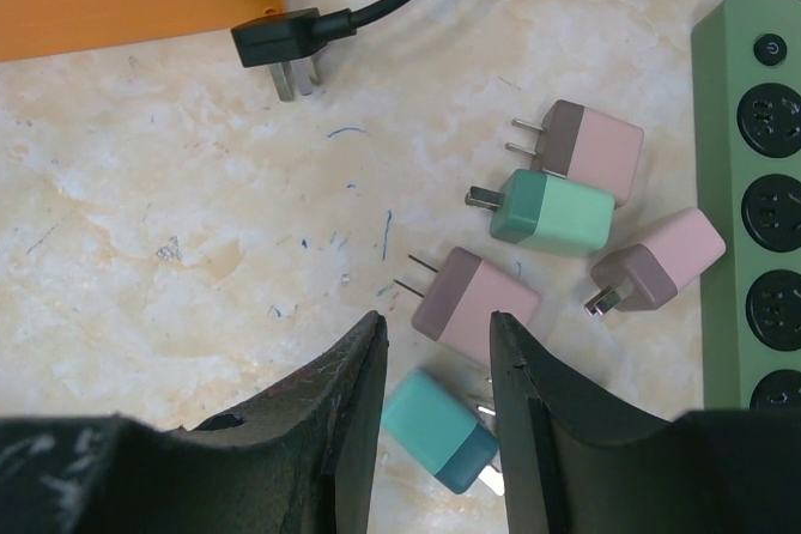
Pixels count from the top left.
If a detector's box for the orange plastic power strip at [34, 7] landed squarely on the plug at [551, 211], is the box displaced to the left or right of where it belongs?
Right.
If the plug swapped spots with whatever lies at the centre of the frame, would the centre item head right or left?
Right.
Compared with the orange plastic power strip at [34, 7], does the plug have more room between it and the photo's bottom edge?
No.
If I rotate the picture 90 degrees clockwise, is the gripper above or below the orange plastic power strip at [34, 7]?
Below.
